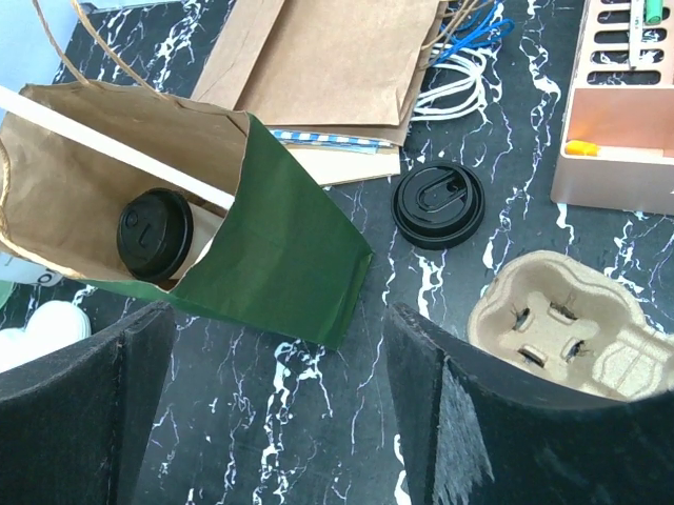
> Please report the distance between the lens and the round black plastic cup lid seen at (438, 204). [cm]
44.6cm.
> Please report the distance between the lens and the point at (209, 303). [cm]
25.4cm.
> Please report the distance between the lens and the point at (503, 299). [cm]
37.1cm.
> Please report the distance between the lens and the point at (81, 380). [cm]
8.3cm.
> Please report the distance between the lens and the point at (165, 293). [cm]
22.5cm.
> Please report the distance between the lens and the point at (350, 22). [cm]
54.4cm.
